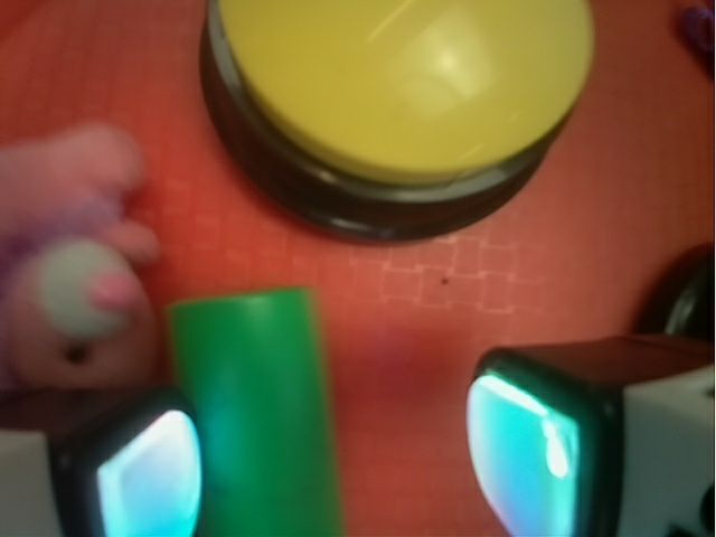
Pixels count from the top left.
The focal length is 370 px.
The distance between the lens and the pink plush toy seen at (67,280) is 60 mm.
Seen from the camera, the point at (251,316) lies at a depth of 61 mm.
Comparing how far the point at (25,73) and the point at (708,222) are from the camera, the farther is the point at (708,222).
Looking through the camera, the point at (405,437) is about 84 mm away.
The distance between the camera and the point at (491,52) comes out to 58 mm.
The range from the camera to the point at (152,274) is 80 mm.
The estimated depth of the point at (200,130) from the camera is 83 mm.
